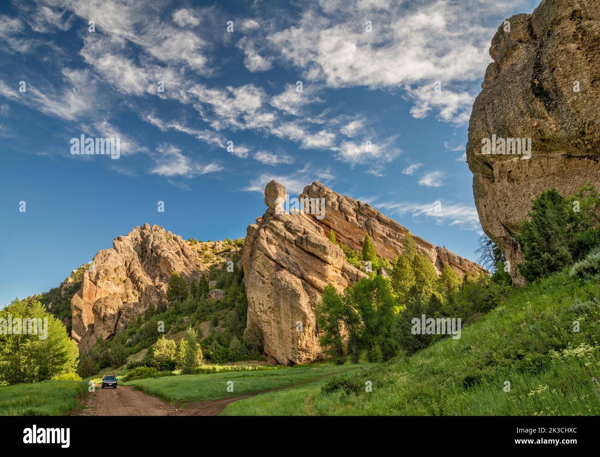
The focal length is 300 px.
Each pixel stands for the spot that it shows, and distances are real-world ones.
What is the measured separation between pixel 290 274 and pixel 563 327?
165ft

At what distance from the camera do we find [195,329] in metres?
61.1

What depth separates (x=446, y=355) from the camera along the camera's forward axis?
12914mm

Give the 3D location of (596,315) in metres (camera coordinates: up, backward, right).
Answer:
(-2.11, -7.18, 7.17)

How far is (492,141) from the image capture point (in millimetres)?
26266

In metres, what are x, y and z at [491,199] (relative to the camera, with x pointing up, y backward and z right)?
(2.82, -29.00, 18.76)

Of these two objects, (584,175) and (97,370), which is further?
(97,370)

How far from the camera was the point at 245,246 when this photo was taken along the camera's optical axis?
71312mm

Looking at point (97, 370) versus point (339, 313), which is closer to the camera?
point (339, 313)

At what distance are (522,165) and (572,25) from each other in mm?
9778

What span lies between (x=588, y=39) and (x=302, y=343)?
157 ft

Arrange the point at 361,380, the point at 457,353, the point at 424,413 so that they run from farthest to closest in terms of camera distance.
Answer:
the point at 361,380 → the point at 457,353 → the point at 424,413

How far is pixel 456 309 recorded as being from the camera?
30000mm

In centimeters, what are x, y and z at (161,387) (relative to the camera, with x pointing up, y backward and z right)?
(-1446, -2688, -1258)

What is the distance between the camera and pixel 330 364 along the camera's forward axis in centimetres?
4447

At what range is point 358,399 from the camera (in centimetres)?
1084

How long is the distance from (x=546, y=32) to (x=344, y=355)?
4303cm

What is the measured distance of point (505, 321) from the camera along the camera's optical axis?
37.0 feet

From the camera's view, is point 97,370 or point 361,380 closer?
point 361,380

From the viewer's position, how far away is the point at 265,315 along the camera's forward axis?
55312mm

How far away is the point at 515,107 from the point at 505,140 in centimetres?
258

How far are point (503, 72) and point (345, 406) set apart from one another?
32346 mm

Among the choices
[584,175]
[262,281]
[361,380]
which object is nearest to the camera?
[361,380]
